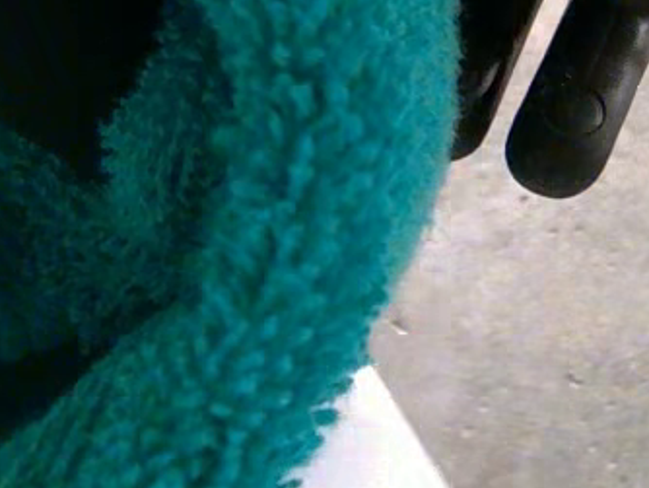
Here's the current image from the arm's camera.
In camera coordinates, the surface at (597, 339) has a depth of 63.3 cm.
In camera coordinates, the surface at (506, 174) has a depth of 55.9 cm.
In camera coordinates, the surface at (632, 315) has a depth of 63.4 cm.
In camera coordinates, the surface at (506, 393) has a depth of 63.0 cm.
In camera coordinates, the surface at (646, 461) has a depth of 69.5 cm.
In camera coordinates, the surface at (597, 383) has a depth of 65.0 cm.
